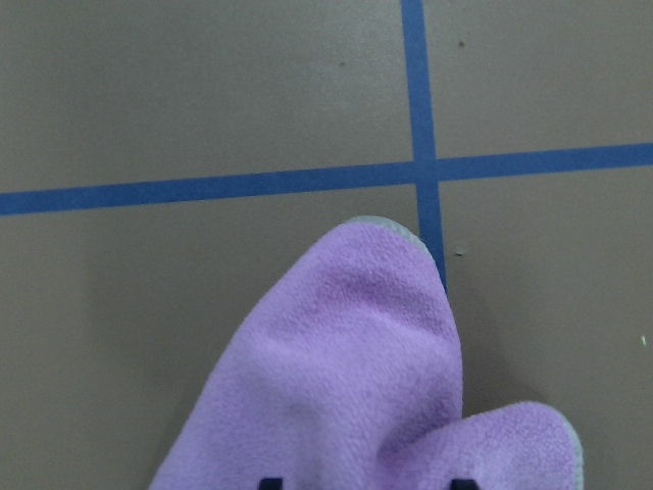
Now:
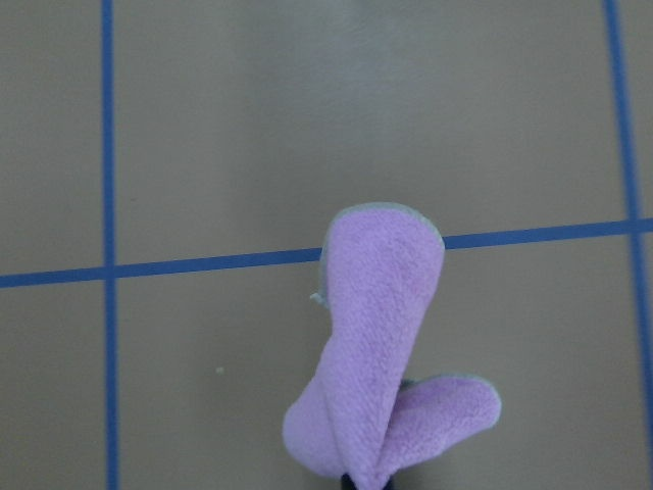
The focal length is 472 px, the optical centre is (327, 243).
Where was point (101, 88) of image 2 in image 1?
out of view
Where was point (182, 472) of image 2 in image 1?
out of view
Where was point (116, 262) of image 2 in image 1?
[435, 156]
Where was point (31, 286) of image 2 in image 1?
[271, 197]
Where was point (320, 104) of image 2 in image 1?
out of view
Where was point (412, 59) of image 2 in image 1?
out of view
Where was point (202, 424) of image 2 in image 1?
[606, 439]
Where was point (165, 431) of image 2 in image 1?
hidden
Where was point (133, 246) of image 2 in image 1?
[465, 126]
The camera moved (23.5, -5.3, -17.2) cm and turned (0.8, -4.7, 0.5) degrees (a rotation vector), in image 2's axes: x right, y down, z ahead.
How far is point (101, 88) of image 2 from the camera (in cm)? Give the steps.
In image 1: out of view, so can't triangulate
Depth by eye ≈ 39.1 cm
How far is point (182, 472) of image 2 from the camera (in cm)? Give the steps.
In image 1: out of view, so can't triangulate
Depth by eye ≈ 36.3 cm
